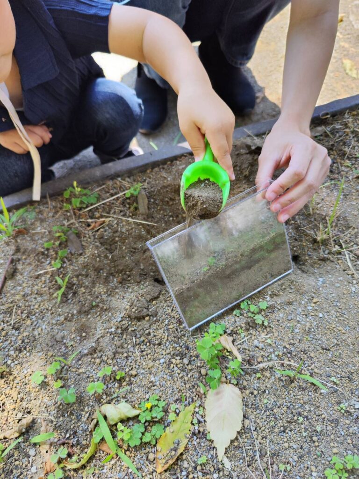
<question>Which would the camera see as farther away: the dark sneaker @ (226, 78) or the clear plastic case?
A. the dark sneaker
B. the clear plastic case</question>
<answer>A. the dark sneaker</answer>
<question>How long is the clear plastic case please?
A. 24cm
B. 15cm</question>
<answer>B. 15cm</answer>
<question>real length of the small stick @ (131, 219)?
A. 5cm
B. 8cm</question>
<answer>B. 8cm</answer>
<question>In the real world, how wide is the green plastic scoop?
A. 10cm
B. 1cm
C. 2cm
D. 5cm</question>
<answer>D. 5cm</answer>
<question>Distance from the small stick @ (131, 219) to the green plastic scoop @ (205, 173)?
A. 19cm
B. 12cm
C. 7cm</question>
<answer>A. 19cm</answer>
